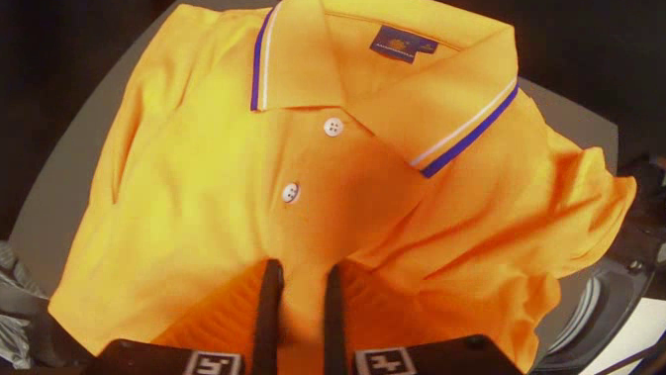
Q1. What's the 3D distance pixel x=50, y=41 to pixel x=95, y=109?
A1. Approximately 17.5 inches

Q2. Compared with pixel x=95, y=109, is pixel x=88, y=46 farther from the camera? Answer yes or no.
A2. Yes

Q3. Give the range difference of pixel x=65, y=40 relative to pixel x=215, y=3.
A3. Approximately 5.8 inches

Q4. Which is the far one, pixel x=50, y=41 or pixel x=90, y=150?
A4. Pixel x=50, y=41

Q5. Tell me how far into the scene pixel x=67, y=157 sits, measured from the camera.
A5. Approximately 9.7 inches

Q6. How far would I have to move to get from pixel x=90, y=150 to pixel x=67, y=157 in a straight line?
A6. Approximately 1.4 inches

